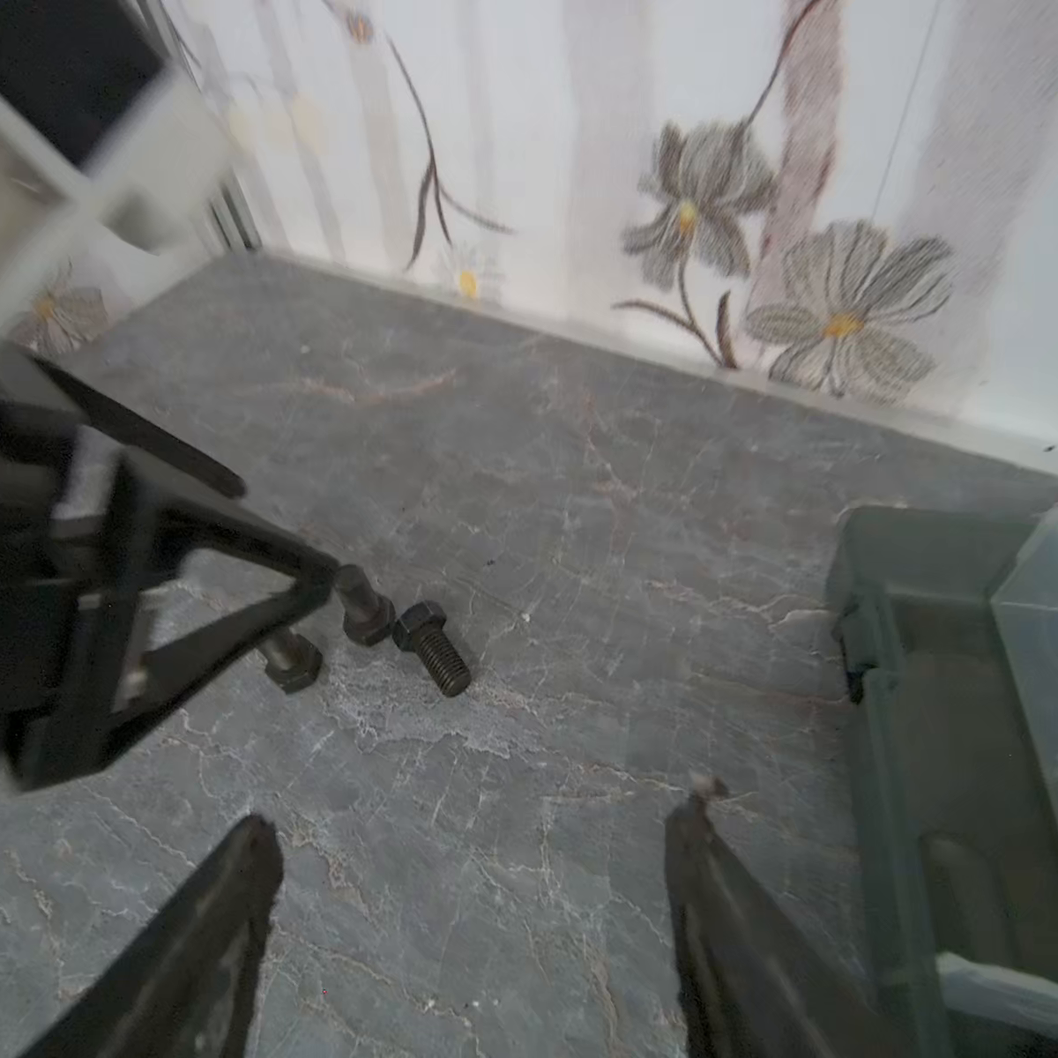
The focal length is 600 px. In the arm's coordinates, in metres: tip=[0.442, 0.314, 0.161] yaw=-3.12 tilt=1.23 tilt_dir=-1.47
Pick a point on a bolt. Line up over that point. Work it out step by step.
Bolt: pixel (420, 633)
Spot straight below the gripper: (543, 985)
Error right in the picture ≈ -0.043 m
Error up in the picture ≈ 0.123 m
Picture right, in the arm's axes = (cos(yaw), sin(yaw)) = (cos(-3.12), sin(-3.12)) = (-1.000, -0.022)
Picture up, in the arm's axes = (-sin(yaw), cos(yaw)) = (0.022, -1.000)
Move = error right × picture right + error up × picture up = -0.043 × (-1.000, -0.022) + 0.123 × (0.022, -1.000) = (0.046, -0.122) m
Goal = tip + move = (0.442, 0.314) + (0.046, -0.122) = (0.488, 0.192) m
Distance to move = √(0.046² + (-0.122)²) = 0.130 m
Lined up already (within 0.02 m)? 0.130 ≥ 0.02, so no
